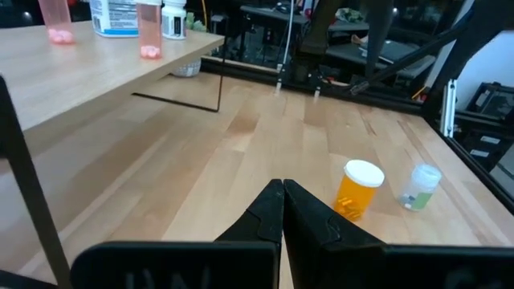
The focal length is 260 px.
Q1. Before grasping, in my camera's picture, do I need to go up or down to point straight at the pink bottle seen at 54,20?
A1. Up.

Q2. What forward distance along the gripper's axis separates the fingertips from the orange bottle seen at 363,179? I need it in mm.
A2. Roughly 180 millimetres.

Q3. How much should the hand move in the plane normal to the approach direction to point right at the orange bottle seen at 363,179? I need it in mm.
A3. 113 millimetres right, 85 millimetres down.

